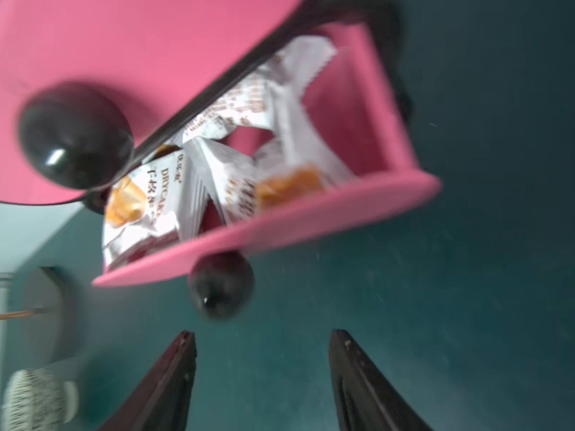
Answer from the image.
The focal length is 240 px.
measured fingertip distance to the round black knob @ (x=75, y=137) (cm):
9.3
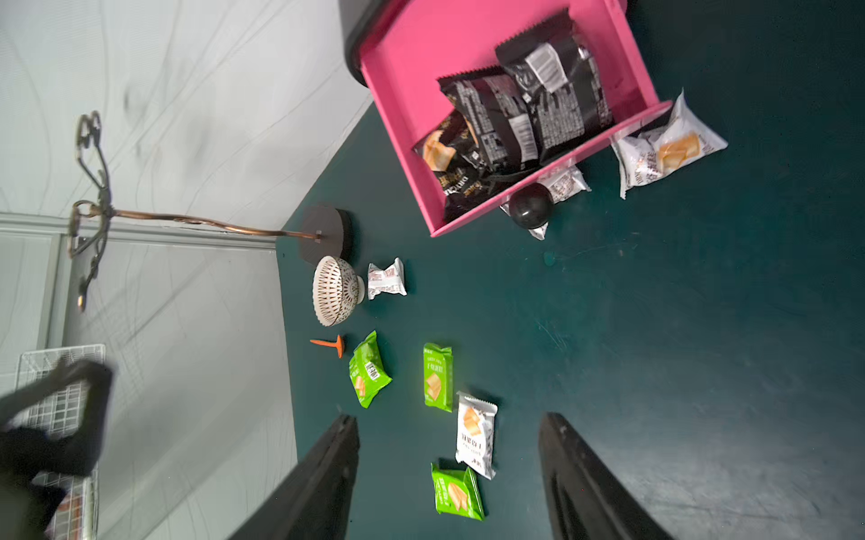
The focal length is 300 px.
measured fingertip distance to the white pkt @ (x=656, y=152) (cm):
25.0
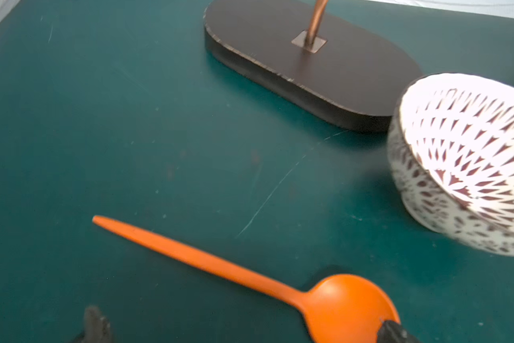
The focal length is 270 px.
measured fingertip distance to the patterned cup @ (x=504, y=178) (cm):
19.5
